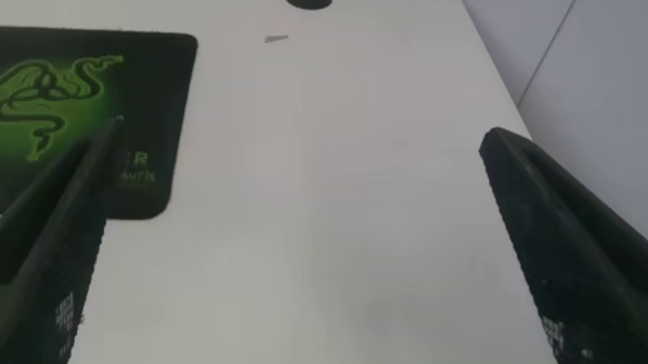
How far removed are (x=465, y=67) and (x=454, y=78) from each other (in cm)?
2.6

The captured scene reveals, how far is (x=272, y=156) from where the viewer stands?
0.405 meters

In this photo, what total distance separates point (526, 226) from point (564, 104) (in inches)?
15.15

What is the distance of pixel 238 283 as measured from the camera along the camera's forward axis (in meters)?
0.324

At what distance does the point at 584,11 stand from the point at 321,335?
0.341 meters

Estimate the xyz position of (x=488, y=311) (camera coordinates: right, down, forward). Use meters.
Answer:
(0.107, 0.085, 0.338)

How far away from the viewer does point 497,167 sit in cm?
12.5

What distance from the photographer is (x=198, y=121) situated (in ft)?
1.383

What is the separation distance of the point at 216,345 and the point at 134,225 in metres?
0.111

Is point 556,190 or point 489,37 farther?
point 489,37

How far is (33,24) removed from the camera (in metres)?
0.485

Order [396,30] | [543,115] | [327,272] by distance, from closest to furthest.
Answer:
[327,272] < [543,115] < [396,30]

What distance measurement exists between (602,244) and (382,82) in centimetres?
40.8

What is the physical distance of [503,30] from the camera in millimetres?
544

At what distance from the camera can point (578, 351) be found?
96mm

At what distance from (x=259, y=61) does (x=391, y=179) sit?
191 millimetres

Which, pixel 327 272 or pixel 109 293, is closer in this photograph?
pixel 109 293

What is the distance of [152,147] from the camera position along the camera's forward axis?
39.3 cm

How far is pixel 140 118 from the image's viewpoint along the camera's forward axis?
1.357ft

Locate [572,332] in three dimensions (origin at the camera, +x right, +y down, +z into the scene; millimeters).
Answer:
(46, 28, 97)

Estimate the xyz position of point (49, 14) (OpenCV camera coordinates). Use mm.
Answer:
(-309, -189, 502)

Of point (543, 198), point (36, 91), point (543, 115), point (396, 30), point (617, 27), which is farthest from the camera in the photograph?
point (396, 30)

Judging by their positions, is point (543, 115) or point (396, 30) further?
point (396, 30)
